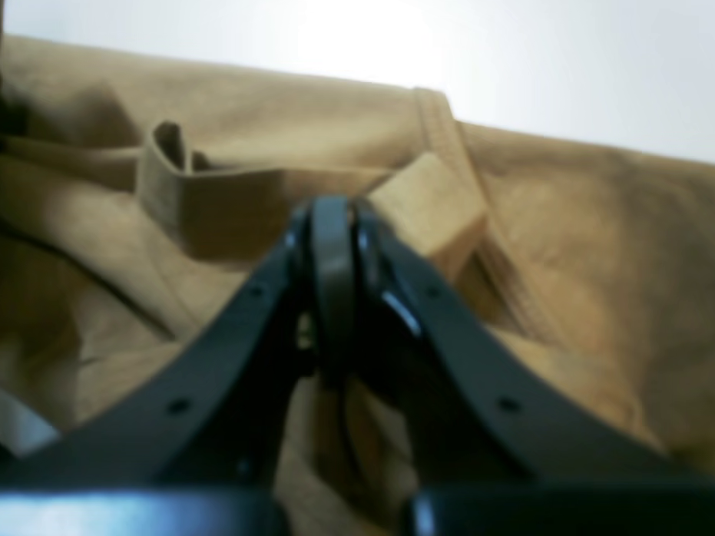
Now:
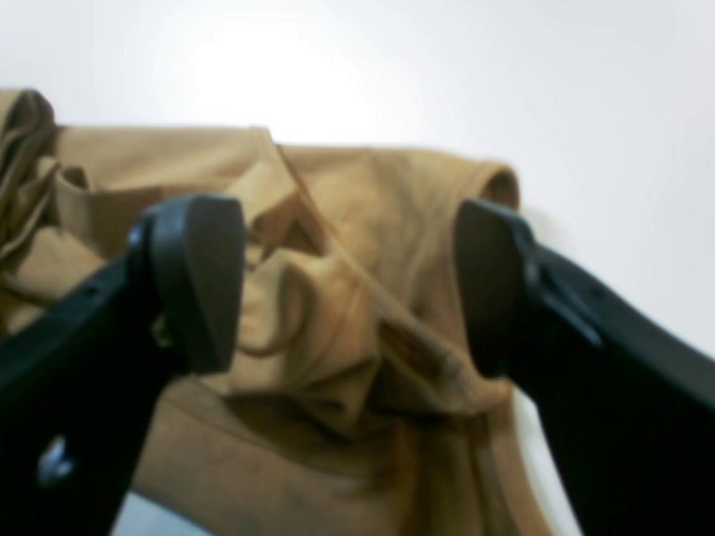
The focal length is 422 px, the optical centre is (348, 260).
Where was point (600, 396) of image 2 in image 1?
on the gripper
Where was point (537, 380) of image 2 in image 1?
on the gripper
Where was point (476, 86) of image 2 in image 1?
out of view
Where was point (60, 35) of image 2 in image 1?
out of view
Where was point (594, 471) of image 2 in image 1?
on the gripper
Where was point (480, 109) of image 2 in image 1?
out of view
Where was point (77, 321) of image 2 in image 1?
on the gripper
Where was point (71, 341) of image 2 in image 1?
on the gripper
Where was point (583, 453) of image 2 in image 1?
on the gripper
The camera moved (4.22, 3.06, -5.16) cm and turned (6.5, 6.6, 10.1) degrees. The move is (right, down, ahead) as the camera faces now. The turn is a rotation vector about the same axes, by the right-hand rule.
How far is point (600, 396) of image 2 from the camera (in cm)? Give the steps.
Match in image 1: it moves with the camera, so can't triangulate
Estimated depth ~ 6.3 cm
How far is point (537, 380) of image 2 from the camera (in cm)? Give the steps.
Match in image 1: it moves with the camera, so can't triangulate
Estimated depth ~ 7.8 cm
